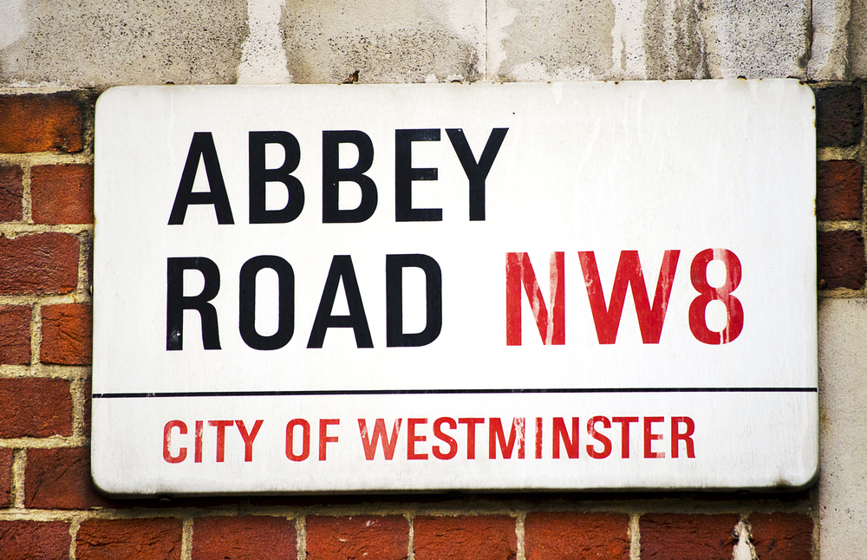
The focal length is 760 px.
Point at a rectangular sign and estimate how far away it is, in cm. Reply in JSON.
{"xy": [456, 288], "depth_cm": 80.2}
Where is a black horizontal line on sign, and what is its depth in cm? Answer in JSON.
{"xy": [504, 392], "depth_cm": 79.3}
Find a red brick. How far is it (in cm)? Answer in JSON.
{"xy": [60, 479], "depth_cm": 80.7}
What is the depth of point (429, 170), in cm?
81.2
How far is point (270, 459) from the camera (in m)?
0.794
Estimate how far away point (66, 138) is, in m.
0.826
